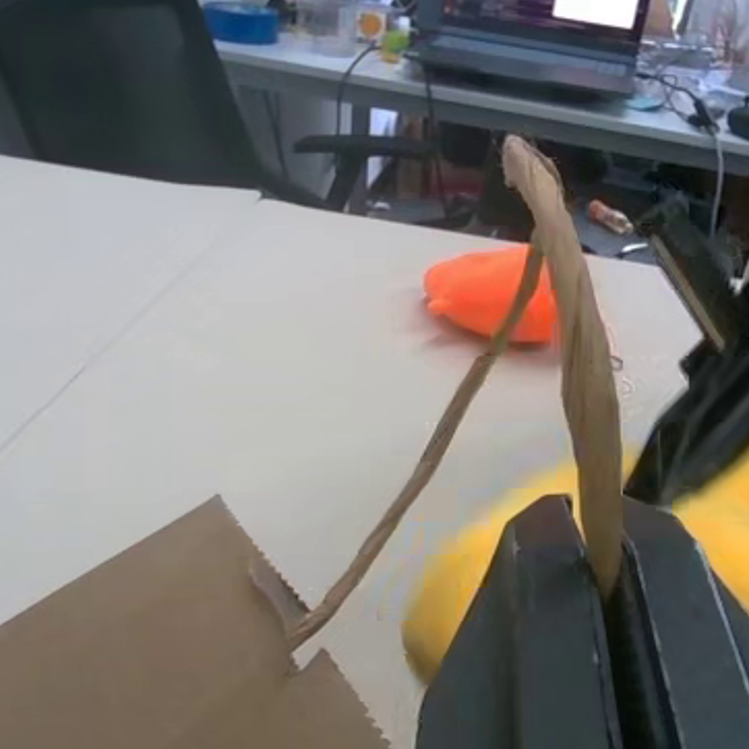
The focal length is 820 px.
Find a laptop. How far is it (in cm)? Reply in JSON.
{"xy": [534, 21], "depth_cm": 109.3}
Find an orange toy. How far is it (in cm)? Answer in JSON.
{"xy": [470, 288], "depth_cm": 52.0}
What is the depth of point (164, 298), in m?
0.539
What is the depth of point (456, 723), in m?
0.063
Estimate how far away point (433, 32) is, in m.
1.112
